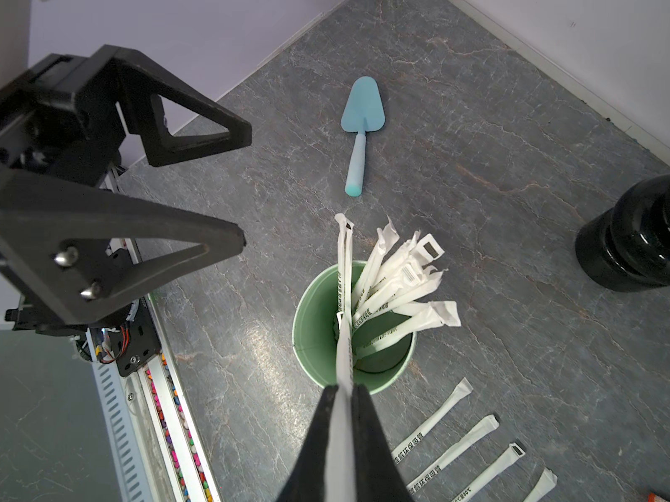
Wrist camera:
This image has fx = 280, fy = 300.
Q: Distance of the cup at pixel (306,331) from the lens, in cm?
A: 26.7
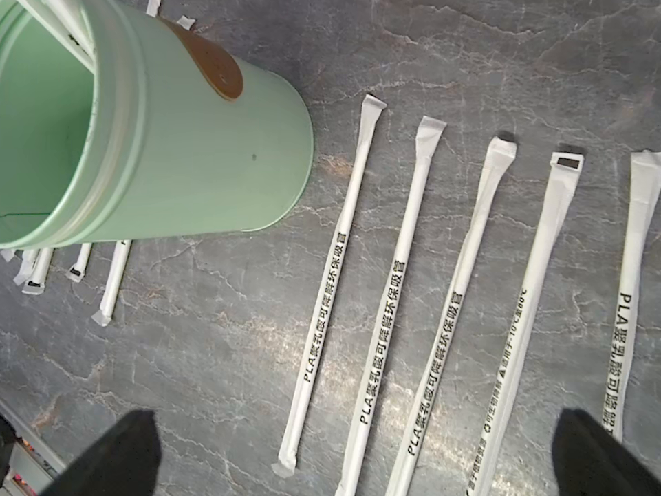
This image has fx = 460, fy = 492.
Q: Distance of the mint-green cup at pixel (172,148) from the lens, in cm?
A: 19.5
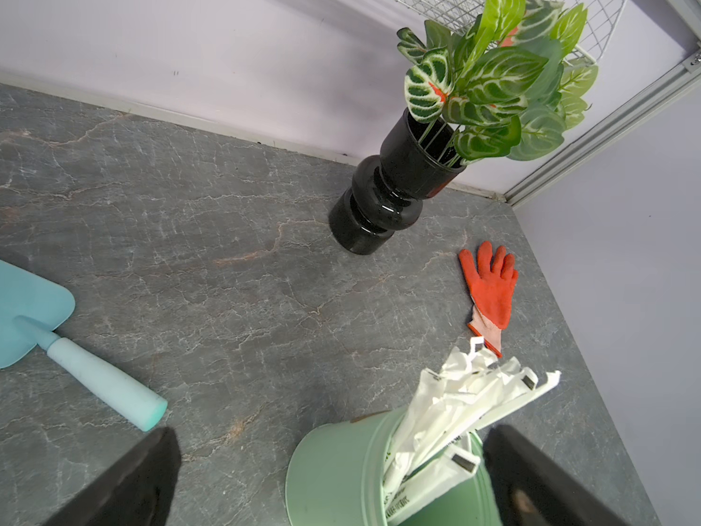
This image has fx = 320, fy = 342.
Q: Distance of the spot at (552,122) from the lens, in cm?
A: 31.9
